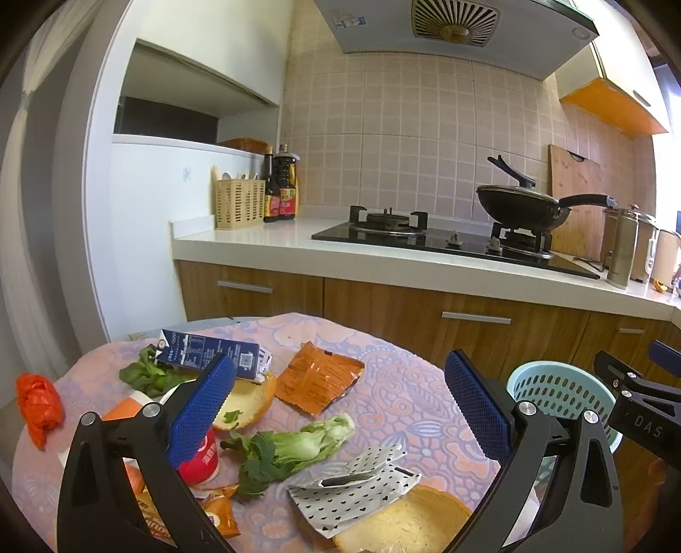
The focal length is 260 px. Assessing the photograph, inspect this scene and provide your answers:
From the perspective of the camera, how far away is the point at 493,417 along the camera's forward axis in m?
0.064

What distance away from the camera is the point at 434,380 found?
294 mm

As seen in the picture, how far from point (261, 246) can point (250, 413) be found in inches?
13.63

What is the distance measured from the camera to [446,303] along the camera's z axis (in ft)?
1.467

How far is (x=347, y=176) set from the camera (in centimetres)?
96.8

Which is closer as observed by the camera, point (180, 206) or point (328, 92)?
point (180, 206)

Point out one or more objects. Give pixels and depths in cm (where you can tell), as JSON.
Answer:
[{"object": "white dotted wrapper", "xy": [358, 489], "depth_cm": 13.8}, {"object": "orange wrapper", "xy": [317, 381], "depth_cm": 26.6}, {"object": "red bag", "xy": [38, 404]}, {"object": "bok choy", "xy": [298, 445], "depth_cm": 17.8}, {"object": "red cup", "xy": [200, 460], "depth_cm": 14.0}, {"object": "blue milk carton", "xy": [209, 355]}]

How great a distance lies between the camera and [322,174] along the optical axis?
0.987 m

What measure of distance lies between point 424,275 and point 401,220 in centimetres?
30.2

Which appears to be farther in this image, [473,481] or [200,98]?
[200,98]

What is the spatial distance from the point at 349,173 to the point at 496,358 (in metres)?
0.822

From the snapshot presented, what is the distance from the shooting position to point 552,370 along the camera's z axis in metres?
0.380

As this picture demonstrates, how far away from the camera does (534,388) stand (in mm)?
396

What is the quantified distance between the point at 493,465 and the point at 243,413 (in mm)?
244

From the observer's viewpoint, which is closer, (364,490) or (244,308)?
(364,490)

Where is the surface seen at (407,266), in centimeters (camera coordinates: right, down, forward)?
(11.3, -2.5, 43.2)

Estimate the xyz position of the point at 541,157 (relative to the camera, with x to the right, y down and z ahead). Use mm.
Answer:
(808, -500, 732)

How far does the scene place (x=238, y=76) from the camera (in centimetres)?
61.4
